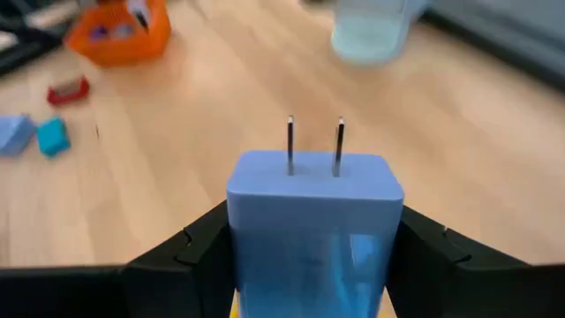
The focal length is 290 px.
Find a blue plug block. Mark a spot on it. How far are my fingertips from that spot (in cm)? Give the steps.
Where the fingertips would meet: at (308, 205), depth ≈ 10.9 cm
Blue plug block: at (314, 221), depth ≈ 7.4 cm
Forward = object depth − fingertip depth = 7.4 − 10.9 = -3.5 cm
Right of the fingertips ≈ -0.2 cm
Down from the fingertips ≈ -0.2 cm
Distance = √(forward² + right² + down²) = √((-3.5)² + (-0.2)² + (-0.2)²) = 3.5 cm
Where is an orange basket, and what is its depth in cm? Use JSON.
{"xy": [110, 52], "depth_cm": 47.2}
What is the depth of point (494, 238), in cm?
25.4
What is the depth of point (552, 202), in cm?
26.0
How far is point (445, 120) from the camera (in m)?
0.33
